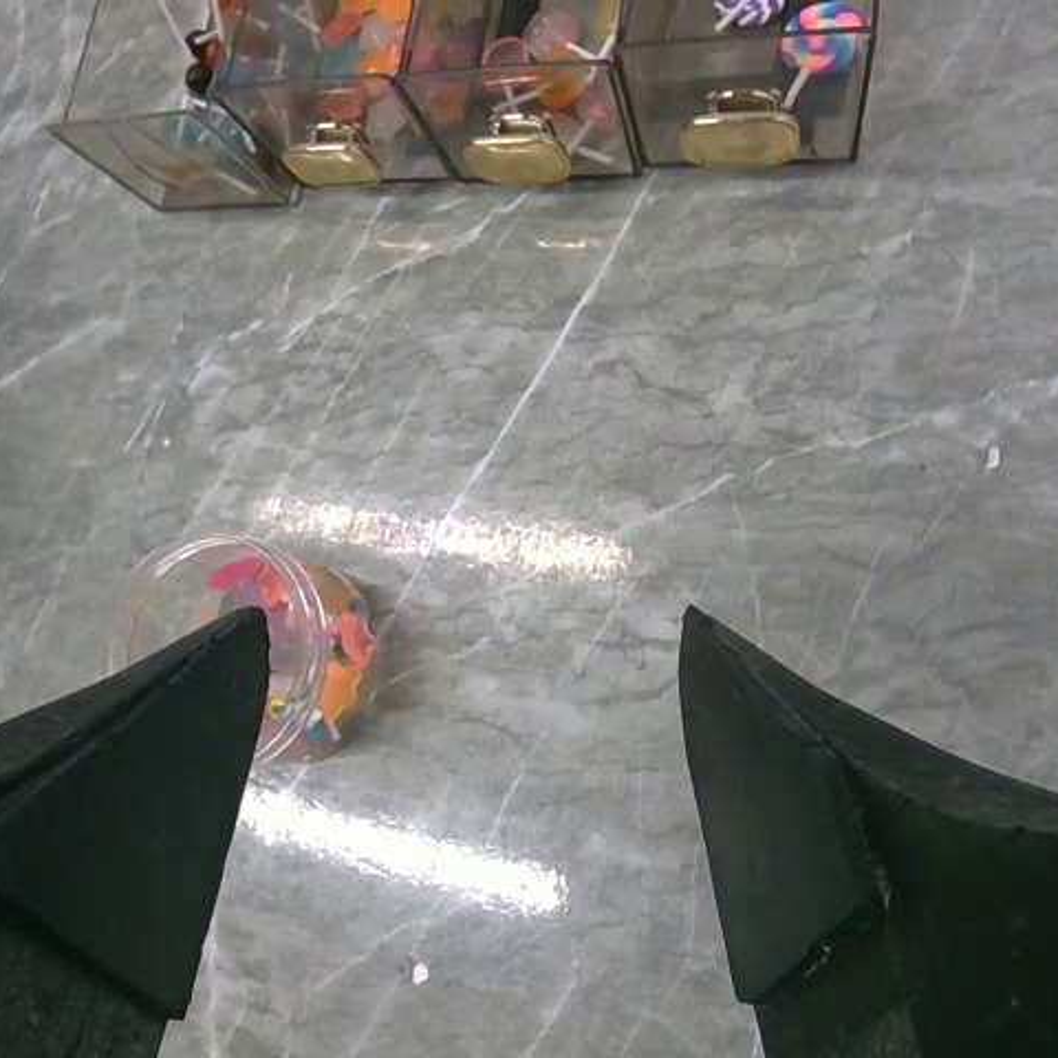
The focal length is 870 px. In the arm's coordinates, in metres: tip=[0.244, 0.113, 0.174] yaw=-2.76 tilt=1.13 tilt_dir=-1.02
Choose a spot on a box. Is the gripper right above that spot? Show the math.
Box: at (763, 89)
Going straight down, the gripper lands at: (649, 678)
Offset right in the picture ≈ 0.054 m
Offset up in the picture ≈ 0.190 m
Picture right, in the arm's axes = (cos(yaw), sin(yaw)) = (cos(-2.76), sin(-2.76)) = (-0.928, -0.372)
Picture up, in the arm's axes = (-sin(yaw), cos(yaw)) = (0.372, -0.928)
Move = offset right × picture right + offset up × picture up = 0.054 × (-0.928, -0.372) + 0.190 × (0.372, -0.928) = (0.021, -0.196) m
New position = tip + move = (0.244, 0.113) + (0.021, -0.196) = (0.265, -0.083) m
Distance to move = √(0.021² + (-0.196)²) = 0.197 m
Lined up (within 0.02 m)? 0.197 ≥ 0.02, so no
